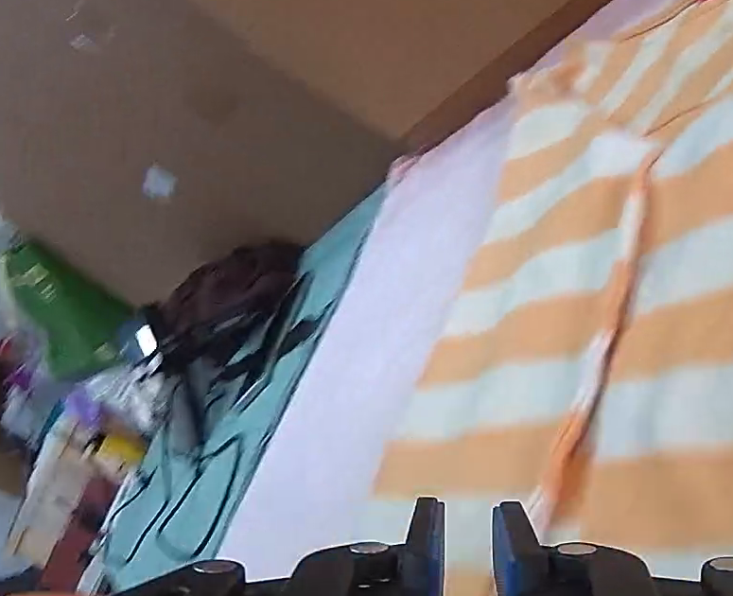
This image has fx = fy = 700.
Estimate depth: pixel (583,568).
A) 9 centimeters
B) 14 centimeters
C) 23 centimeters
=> A)
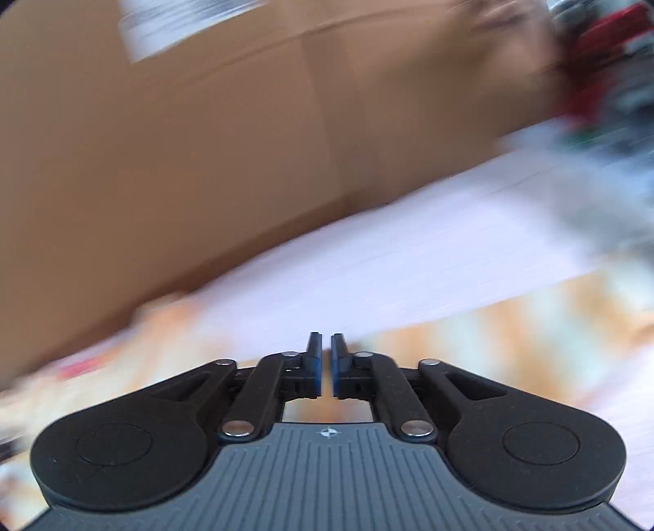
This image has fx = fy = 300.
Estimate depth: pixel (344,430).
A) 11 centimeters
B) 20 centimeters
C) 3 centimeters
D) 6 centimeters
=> D)
